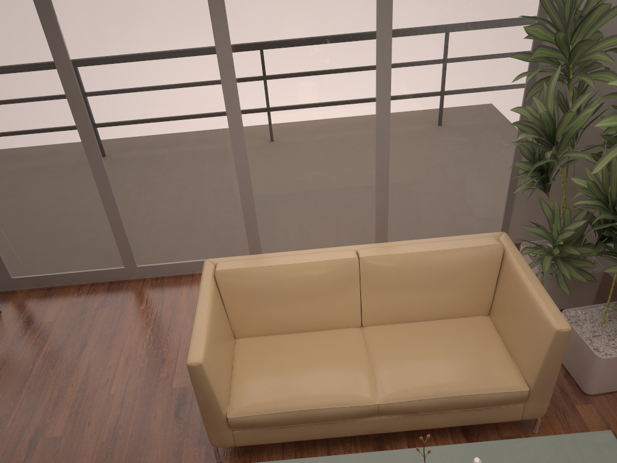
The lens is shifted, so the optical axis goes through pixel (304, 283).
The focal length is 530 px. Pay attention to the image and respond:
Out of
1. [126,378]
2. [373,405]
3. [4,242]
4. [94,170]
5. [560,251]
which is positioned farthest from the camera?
[4,242]

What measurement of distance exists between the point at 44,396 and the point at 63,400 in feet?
0.48

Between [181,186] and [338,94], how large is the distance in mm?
1311

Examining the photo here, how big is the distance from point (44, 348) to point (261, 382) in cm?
189

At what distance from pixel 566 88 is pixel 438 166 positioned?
977mm

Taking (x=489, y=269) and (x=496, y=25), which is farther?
(x=496, y=25)

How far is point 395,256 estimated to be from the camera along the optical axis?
2927mm

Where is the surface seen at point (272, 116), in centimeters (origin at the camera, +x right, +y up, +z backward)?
(-22, 114, -364)

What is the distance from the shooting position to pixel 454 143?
383 centimetres

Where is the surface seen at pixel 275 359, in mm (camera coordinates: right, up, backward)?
(-160, -419, -2939)

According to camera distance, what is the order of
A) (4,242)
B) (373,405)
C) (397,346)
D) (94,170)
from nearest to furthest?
(373,405) < (397,346) < (94,170) < (4,242)

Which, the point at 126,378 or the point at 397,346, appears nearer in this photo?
the point at 397,346

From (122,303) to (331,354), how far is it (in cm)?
199

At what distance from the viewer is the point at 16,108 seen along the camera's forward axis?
3.51m

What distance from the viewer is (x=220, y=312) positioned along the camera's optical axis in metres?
2.91

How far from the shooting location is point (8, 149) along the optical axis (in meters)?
3.68

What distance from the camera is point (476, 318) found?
3116 mm

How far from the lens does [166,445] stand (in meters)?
3.04

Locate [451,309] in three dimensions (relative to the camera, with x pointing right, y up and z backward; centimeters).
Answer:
(84, -15, -307)

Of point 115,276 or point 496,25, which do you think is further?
point 115,276

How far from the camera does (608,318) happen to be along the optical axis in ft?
10.5

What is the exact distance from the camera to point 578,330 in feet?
10.3

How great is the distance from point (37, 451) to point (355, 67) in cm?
306
